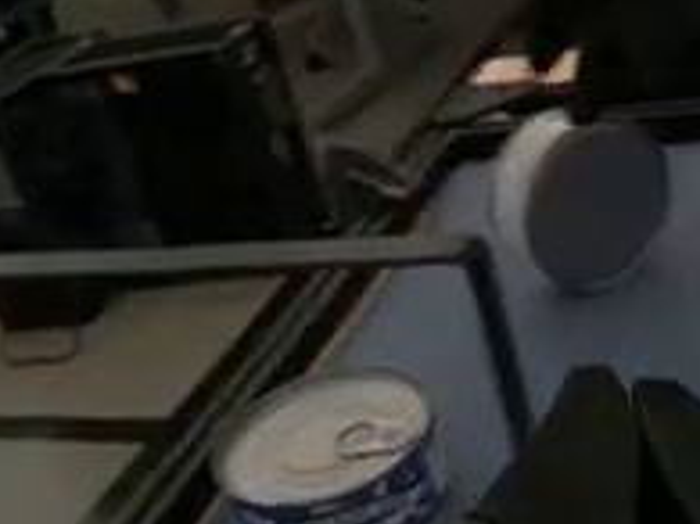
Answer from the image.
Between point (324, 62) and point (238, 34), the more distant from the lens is point (324, 62).
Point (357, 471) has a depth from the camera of 0.43 m.
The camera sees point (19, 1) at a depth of 3.98 m.
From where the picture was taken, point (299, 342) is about 0.56 m away.
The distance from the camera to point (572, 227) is 0.53 m.
